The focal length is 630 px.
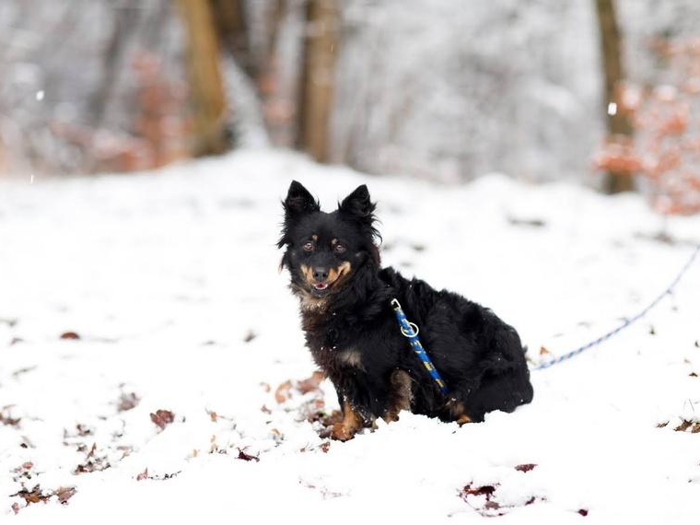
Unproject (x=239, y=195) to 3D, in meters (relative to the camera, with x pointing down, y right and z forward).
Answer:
(-1.24, -2.07, 11.76)

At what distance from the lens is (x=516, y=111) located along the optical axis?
25.4 metres

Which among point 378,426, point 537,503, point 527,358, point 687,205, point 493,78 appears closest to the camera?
point 537,503

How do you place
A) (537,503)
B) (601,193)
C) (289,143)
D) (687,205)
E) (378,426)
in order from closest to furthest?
(537,503), (378,426), (687,205), (601,193), (289,143)

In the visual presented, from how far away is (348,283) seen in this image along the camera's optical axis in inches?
170

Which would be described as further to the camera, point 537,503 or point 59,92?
point 59,92

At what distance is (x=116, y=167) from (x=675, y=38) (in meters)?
17.7

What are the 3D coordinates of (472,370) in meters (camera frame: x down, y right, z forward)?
(0.72, 0.81, 4.21)

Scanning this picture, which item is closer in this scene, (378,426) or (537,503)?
(537,503)

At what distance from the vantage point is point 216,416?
4567 millimetres

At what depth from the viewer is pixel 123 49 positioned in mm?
25483

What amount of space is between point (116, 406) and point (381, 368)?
2.23 m

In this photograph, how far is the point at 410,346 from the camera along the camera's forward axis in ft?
13.7

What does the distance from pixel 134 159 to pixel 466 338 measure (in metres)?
19.9

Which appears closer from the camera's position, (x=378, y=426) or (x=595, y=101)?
(x=378, y=426)

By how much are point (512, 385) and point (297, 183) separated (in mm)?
1993

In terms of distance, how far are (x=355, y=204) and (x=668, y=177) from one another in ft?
23.6

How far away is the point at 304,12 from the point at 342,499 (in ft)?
46.0

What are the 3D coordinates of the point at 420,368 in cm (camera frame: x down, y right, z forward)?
(70, 46, 419)

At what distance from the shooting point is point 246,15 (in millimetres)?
16742

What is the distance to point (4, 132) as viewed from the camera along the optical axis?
15.1 m

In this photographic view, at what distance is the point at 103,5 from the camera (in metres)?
25.7

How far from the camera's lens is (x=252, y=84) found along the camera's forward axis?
15640mm
